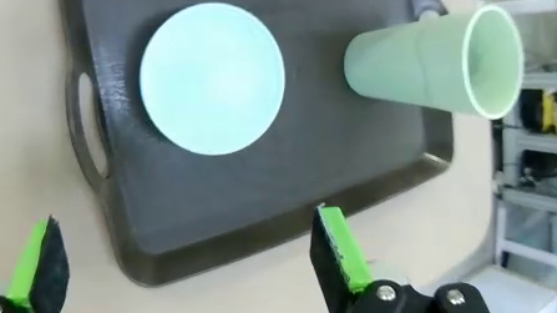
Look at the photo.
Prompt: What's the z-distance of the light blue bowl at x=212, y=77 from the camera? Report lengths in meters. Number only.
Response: 0.338

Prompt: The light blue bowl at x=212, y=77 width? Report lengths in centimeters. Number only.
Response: 11.5

